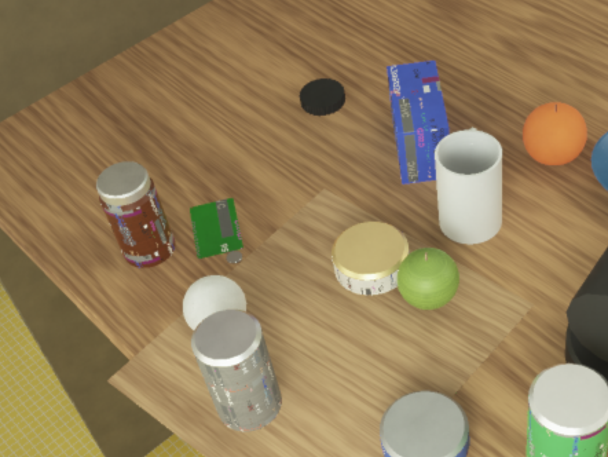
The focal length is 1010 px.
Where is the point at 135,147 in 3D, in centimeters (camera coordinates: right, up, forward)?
(-21.5, 10.3, 132.4)

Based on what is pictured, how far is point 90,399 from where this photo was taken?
5.909 ft

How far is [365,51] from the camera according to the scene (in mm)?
1393

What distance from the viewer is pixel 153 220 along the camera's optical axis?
1129mm

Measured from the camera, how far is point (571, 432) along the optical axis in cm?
83.0

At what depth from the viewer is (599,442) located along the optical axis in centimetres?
85.0

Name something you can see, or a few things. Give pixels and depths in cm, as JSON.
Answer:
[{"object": "card", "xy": [215, 227], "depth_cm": 120.5}, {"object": "can", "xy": [568, 426], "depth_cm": 83.2}]

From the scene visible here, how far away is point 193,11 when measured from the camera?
4.959 feet

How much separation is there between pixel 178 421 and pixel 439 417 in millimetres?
269

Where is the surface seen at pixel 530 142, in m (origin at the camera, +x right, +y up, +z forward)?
(0.264, 0.101, 1.166)

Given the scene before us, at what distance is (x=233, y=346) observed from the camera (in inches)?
36.54

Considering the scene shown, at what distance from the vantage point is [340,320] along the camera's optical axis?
108.4cm

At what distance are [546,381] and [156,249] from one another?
0.489 m
